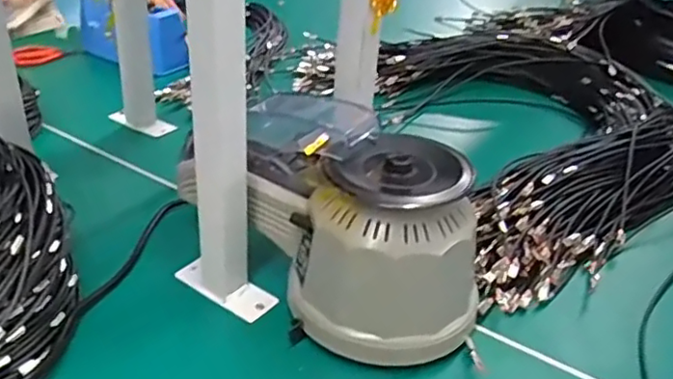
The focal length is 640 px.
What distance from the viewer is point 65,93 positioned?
3.140 ft

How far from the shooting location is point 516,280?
61.6cm

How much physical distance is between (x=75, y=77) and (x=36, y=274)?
1.985ft

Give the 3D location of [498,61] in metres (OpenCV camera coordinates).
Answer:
(0.275, -0.219, 1.116)

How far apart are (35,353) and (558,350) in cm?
42.7

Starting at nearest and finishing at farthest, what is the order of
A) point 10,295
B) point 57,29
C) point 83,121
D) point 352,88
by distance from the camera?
point 10,295
point 352,88
point 83,121
point 57,29

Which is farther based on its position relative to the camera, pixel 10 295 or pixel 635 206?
pixel 635 206

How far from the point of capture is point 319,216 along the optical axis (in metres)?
0.500

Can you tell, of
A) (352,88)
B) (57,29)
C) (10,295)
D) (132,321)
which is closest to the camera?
(10,295)

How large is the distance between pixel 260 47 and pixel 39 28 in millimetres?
468

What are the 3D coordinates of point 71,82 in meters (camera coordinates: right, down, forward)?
(-0.417, -0.169, 0.983)

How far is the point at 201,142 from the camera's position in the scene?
1.617 feet

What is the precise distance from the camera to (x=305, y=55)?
3.672ft

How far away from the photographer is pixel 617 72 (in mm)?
1020

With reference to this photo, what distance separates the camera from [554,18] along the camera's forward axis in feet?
3.954

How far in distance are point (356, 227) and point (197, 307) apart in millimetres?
182

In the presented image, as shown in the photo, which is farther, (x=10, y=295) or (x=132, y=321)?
(x=132, y=321)

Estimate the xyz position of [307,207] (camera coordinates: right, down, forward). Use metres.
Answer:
(-0.024, 0.015, 0.522)

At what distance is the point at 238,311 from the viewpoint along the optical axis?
1.827 ft

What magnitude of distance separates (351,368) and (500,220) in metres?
0.225

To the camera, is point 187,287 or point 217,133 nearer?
point 217,133

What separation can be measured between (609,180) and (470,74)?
408 mm

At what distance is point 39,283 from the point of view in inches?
19.17
